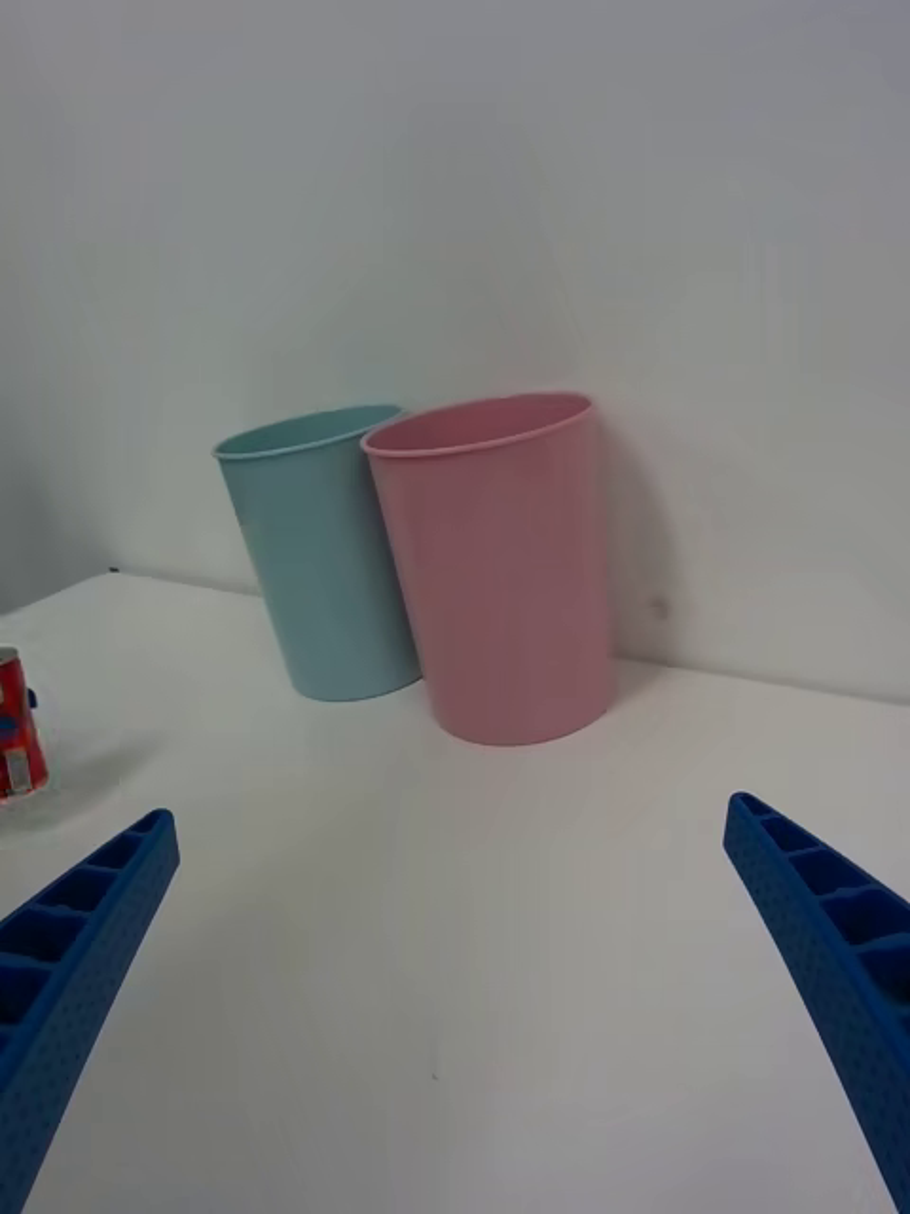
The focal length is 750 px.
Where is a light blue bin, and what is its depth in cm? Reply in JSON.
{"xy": [311, 520], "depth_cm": 56.9}
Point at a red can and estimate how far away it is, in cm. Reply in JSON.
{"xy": [33, 769], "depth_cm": 55.4}
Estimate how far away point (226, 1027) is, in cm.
36.8
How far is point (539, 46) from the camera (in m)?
0.462
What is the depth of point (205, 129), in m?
0.653
